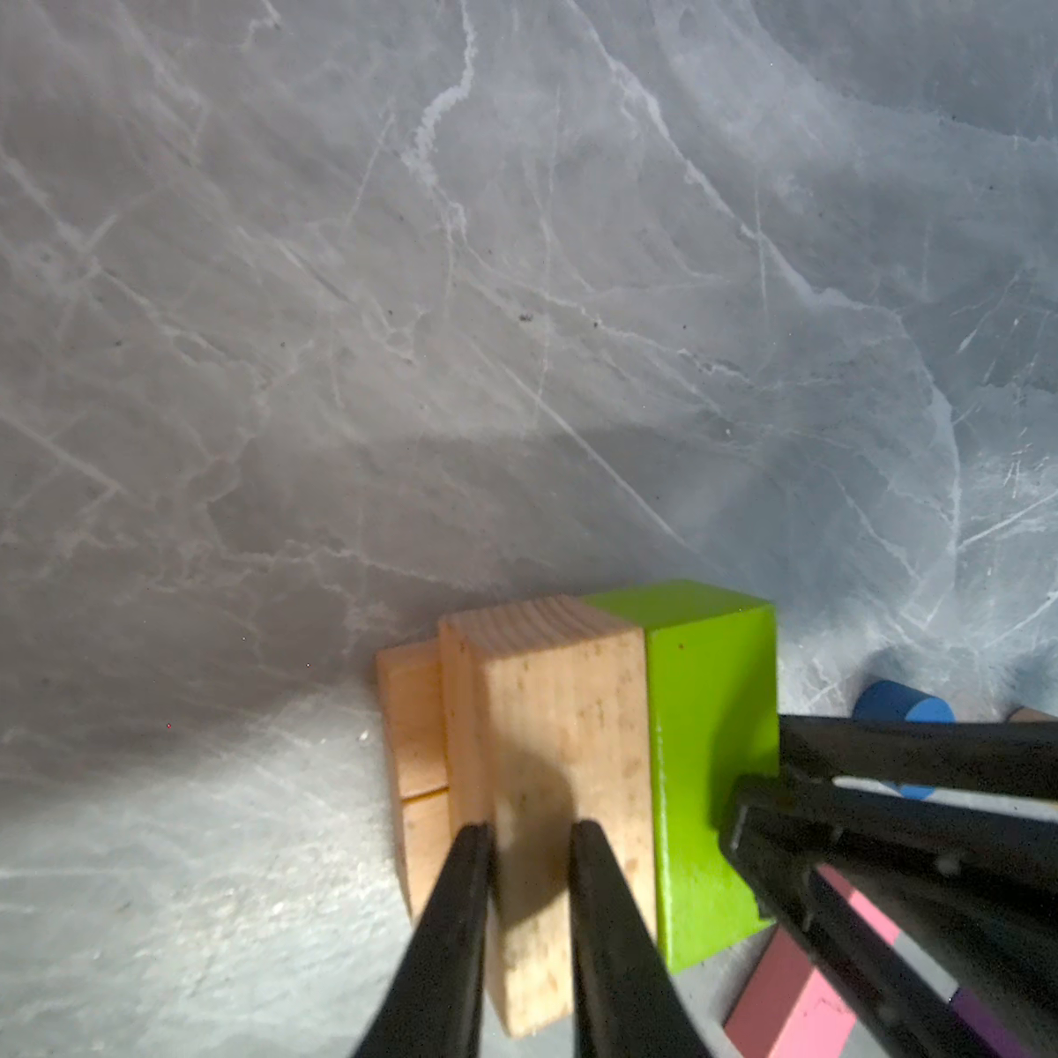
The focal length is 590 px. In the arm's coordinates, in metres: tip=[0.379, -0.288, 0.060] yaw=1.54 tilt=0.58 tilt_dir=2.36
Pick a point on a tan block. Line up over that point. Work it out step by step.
Tan block: at (545, 666)
Spot straight below the gripper: (527, 862)
Error right in the picture ≈ 0.003 m
Error up in the picture ≈ 0.029 m
Picture right, in the arm's axes = (cos(yaw), sin(yaw)) = (cos(1.54), sin(1.54)) = (0.031, 1.000)
Picture up, in the arm's axes = (-sin(yaw), cos(yaw)) = (-1.000, 0.031)
Move = error right × picture right + error up × picture up = 0.003 × (0.031, 1.000) + 0.029 × (-1.000, 0.031) = (-0.029, 0.004) m
New position = tip + move = (0.379, -0.288) + (-0.029, 0.004) = (0.350, -0.284) m
Distance to move = √((-0.029)² + 0.004²) = 0.029 m
Lined up already (within 0.02 m)? 0.029 ≥ 0.02, so no
